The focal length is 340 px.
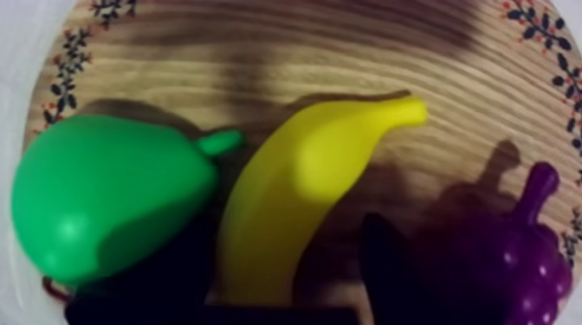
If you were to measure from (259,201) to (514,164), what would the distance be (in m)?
0.11

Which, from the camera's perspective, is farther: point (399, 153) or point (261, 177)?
point (399, 153)

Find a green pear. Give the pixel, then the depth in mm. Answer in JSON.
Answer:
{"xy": [105, 199], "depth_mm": 90}

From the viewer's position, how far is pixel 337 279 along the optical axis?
145 mm

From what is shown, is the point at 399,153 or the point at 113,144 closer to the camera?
the point at 113,144

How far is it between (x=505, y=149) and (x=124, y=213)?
0.15 m

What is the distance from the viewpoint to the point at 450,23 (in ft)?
0.39

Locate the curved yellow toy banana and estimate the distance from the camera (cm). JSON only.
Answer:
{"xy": [304, 181], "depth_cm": 10.3}

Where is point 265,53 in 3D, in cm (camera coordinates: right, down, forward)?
(-1.4, -4.3, 12.5)

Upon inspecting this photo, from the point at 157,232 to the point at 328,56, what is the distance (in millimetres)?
90

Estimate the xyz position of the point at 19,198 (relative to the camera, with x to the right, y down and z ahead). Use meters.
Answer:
(-0.093, 0.012, 0.083)

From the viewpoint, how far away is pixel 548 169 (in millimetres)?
103

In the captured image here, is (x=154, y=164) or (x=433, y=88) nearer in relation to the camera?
(x=154, y=164)

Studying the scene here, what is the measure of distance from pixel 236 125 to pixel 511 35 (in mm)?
123

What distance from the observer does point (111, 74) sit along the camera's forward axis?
12.4cm

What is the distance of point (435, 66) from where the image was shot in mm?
124

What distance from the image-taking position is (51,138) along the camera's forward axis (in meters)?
0.09

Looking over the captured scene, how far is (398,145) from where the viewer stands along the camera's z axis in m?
0.13

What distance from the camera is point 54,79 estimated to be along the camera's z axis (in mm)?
122
